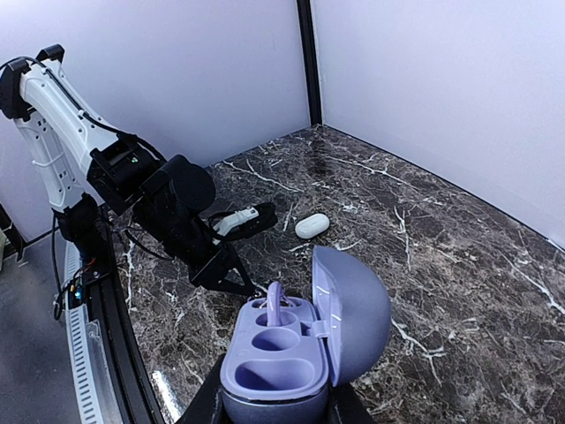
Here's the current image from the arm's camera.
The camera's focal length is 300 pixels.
Question: the spot at x=199, y=146 or the spot at x=367, y=66 nearer to camera
Answer: The closer one is the spot at x=367, y=66.

Question: Estimate the distance from the camera to the spot at x=224, y=226.
Answer: Roughly 406 mm.

Question: Estimate depth: the spot at x=434, y=169.
Answer: It's 668 mm away.

Question: Give the depth of the spot at x=250, y=262 relative to the camera.
Answer: Close to 516 mm.

